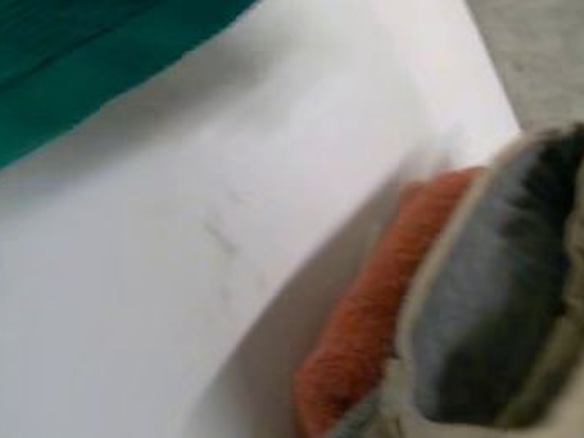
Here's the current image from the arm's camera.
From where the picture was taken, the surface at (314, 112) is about 290mm away.
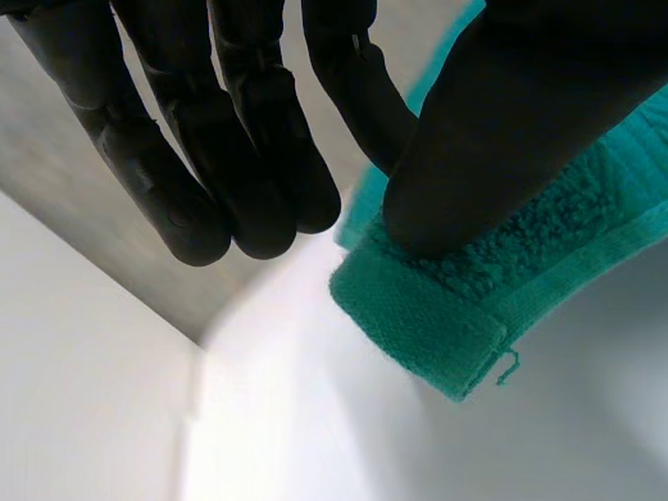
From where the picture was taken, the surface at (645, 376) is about 195mm away.
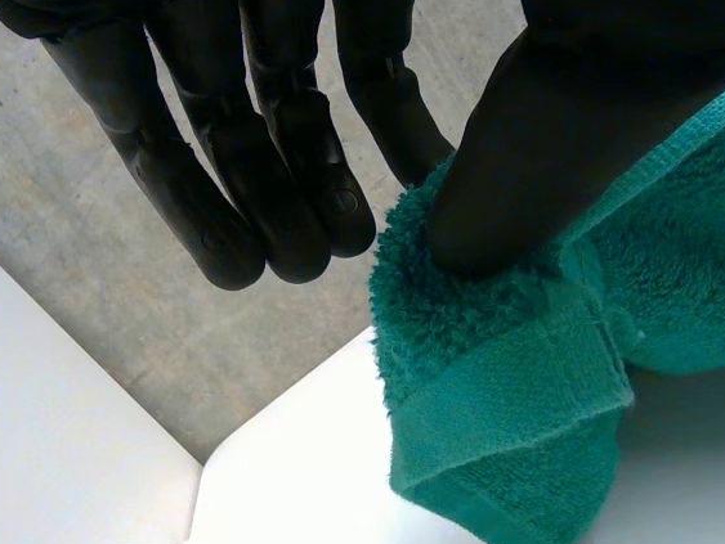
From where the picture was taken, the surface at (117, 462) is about 508mm away.
